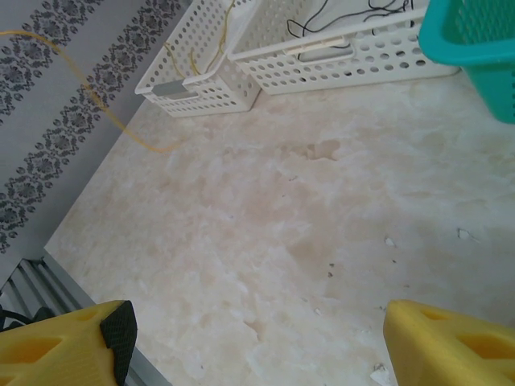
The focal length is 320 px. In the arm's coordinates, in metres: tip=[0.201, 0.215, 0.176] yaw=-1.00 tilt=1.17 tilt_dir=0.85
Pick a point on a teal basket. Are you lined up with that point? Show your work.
Teal basket: pixel (467, 34)
Going straight down, the gripper lands at: (399, 376)
Error right in the image ≈ 0.117 m
Error up in the image ≈ 0.193 m
Image right, in the arm's axes = (cos(yaw), sin(yaw)) = (cos(-1.00), sin(-1.00)) = (0.540, -0.841)
Image up, in the arm's axes = (-sin(yaw), cos(yaw)) = (0.841, 0.540)
Move = error right × image right + error up × image up = 0.117 × (0.540, -0.841) + 0.193 × (0.841, 0.540) = (0.225, 0.006) m
New position = tip + move = (0.201, 0.215) + (0.225, 0.006) = (0.426, 0.221) m
Length of the move = √(0.225² + 0.006²) = 0.225 m
Lined up (within 0.02 m)? 0.225 ≥ 0.02, so no
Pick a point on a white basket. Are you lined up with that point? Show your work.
White basket: pixel (224, 90)
Going straight down, the gripper lands at: (399, 376)
Error right in the image ≈ -0.122 m
Error up in the image ≈ 0.337 m
Image right, in the arm's axes = (cos(yaw), sin(yaw)) = (cos(-1.00), sin(-1.00)) = (0.540, -0.841)
Image up, in the arm's axes = (-sin(yaw), cos(yaw)) = (0.841, 0.540)
Move = error right × image right + error up × image up = -0.122 × (0.540, -0.841) + 0.337 × (0.841, 0.540) = (0.218, 0.285) m
New position = tip + move = (0.201, 0.215) + (0.218, 0.285) = (0.419, 0.500) m
Length of the move = √(0.218² + 0.285²) = 0.359 m
Lined up (within 0.02 m)? 0.359 ≥ 0.02, so no
